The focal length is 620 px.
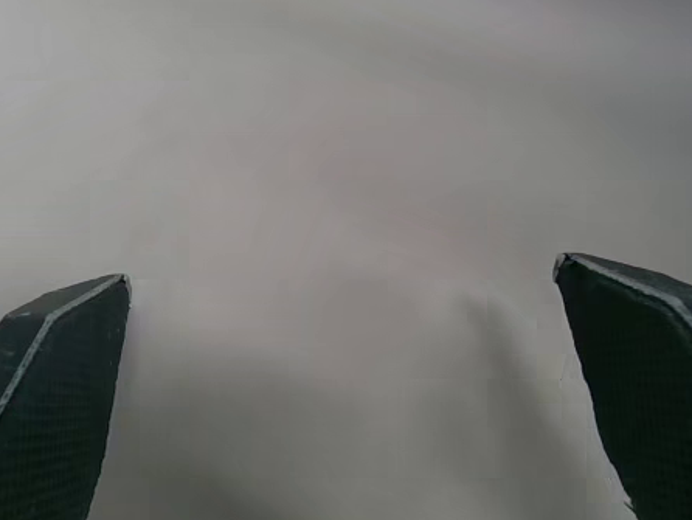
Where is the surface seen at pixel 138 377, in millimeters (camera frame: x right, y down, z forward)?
(-35, 20, 100)

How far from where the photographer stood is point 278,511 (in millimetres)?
92

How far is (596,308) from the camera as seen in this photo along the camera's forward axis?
0.301ft

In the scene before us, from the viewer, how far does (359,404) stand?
0.106m

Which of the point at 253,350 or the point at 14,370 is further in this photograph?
the point at 253,350

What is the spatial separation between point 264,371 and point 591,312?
0.174 ft

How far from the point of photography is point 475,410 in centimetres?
10.5

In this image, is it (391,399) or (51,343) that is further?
(391,399)

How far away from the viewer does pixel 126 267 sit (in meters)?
0.113

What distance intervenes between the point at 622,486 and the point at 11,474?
0.250ft

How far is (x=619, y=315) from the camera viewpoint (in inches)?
3.36

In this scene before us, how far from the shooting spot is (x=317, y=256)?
0.119 m

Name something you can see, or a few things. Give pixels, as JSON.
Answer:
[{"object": "table", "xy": [306, 115]}]

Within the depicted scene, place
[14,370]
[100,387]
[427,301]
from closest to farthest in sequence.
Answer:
[14,370], [100,387], [427,301]

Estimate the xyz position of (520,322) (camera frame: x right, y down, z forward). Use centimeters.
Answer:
(3.1, 1.1, 11.3)

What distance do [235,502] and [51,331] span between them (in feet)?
0.130

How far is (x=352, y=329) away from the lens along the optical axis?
0.371 ft
